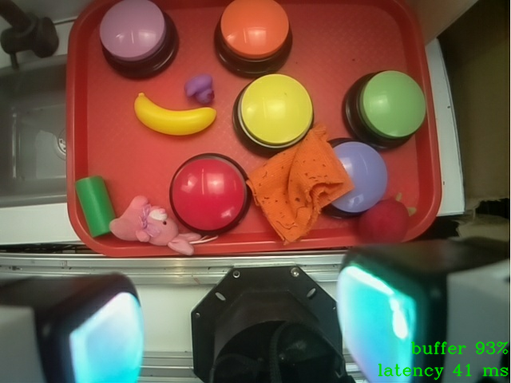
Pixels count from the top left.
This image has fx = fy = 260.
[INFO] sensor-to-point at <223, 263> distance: 286 mm
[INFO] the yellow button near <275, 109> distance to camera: 265 mm
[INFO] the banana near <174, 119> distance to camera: 271 mm
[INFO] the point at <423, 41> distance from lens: 295 mm
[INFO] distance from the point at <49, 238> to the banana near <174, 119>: 199 mm
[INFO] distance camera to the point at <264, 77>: 268 mm
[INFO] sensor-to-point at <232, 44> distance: 264 mm
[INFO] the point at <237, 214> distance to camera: 272 mm
